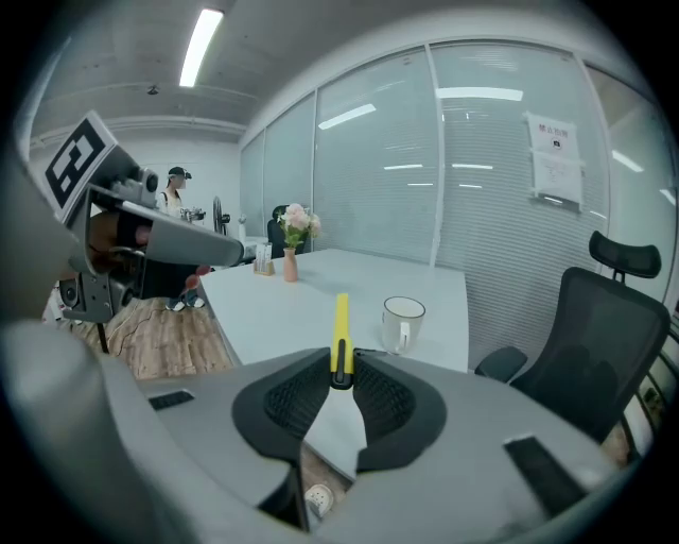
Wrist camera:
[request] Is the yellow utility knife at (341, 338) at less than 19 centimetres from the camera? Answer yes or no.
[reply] Yes.
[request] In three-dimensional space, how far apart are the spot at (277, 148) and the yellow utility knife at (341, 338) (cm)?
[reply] Approximately 238.8 centimetres.
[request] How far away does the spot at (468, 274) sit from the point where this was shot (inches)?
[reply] Approximately 31.4 inches.
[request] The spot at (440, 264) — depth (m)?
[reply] Somewhere near 0.897 metres.
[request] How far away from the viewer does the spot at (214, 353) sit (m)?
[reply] 1.068 metres, roughly.
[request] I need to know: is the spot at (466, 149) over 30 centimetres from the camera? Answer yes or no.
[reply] Yes.
